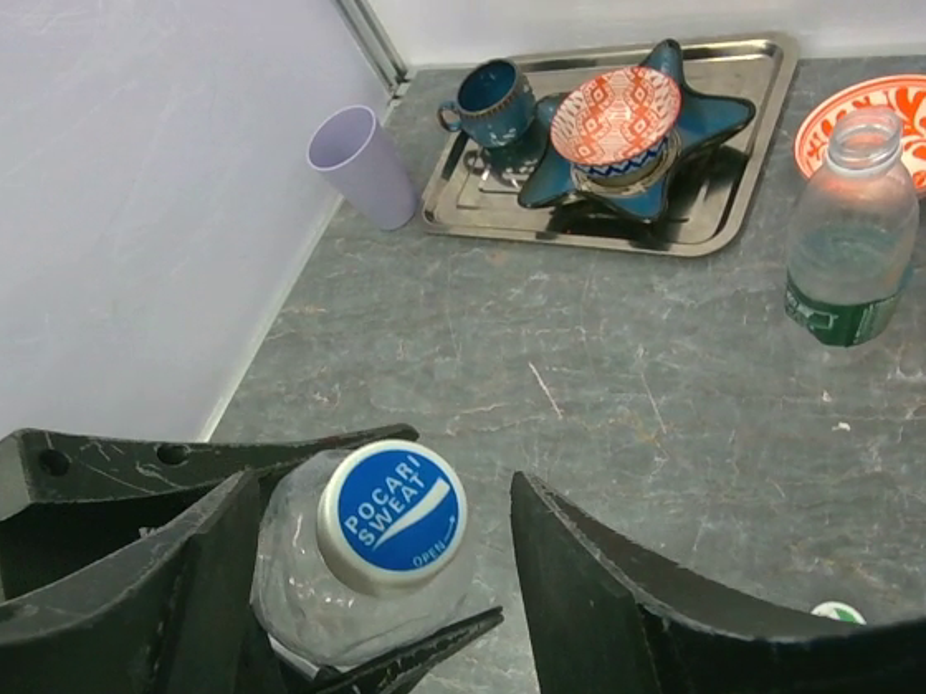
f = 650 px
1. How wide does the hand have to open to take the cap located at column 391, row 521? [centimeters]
3.0 cm
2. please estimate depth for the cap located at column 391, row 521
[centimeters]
13.0 cm
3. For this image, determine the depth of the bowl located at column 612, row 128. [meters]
0.643 m
